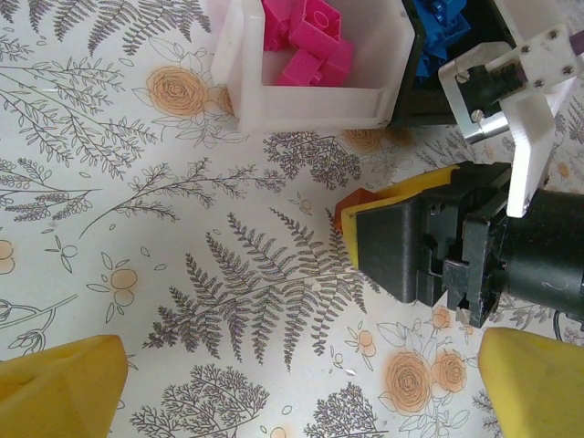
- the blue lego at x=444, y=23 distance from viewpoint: 286 mm.
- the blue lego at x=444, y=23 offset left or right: 119 mm to the right.
